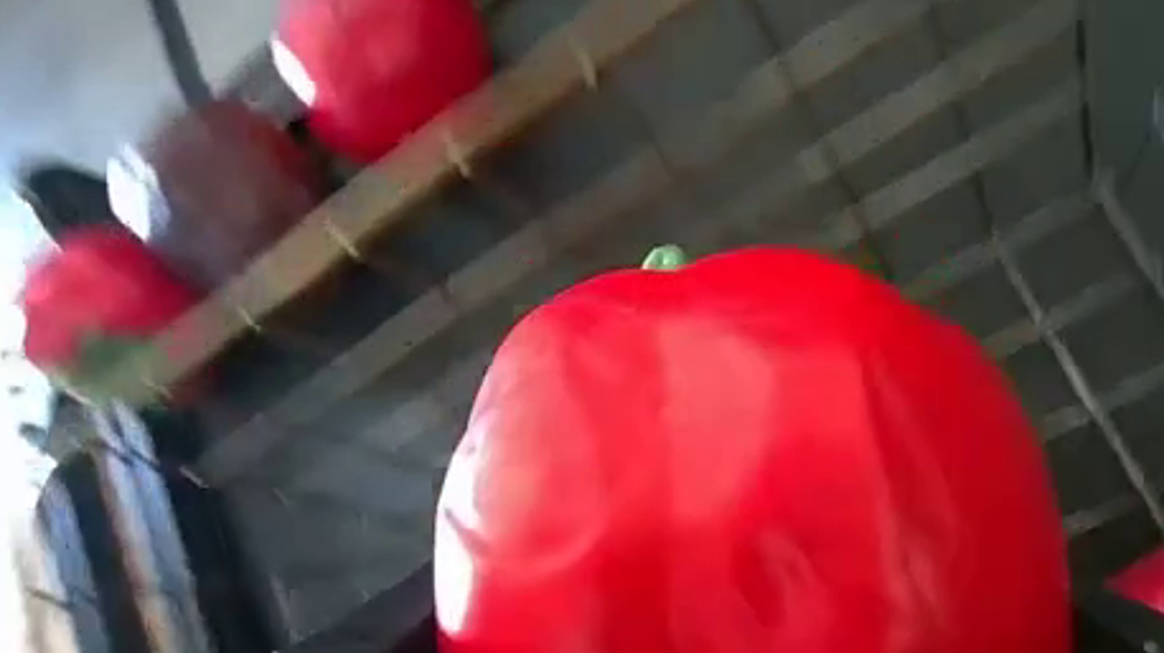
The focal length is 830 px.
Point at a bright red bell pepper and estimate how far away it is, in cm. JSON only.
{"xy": [745, 578], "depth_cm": 7.0}
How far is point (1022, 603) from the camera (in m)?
0.07
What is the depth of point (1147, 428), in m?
0.21
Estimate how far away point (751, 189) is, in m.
0.26
